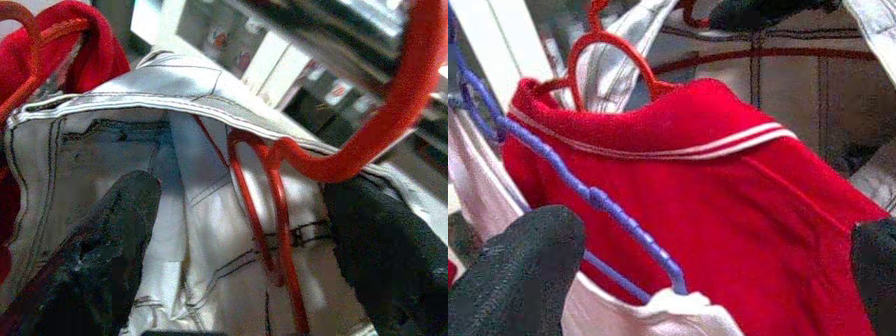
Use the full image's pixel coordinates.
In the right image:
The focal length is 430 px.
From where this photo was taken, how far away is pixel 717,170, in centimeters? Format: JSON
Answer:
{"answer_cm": 22.8}
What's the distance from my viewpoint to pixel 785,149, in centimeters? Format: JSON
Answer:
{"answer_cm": 20.4}
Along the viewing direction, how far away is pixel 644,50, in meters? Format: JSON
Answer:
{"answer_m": 0.306}
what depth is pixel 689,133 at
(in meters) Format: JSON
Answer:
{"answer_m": 0.228}
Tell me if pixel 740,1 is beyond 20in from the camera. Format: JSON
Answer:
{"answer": false}
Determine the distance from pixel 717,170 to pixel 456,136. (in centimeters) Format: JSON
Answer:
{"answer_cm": 17.5}
